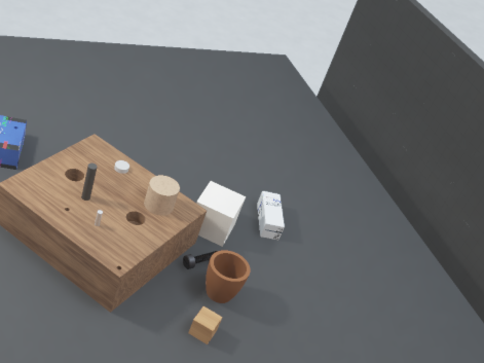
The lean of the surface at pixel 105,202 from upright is 90°.
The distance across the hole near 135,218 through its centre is 2.6 cm.
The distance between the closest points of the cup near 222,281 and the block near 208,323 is 3.3 cm.
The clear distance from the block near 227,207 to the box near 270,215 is 3.8 cm.
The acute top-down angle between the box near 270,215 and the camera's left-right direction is 87°.
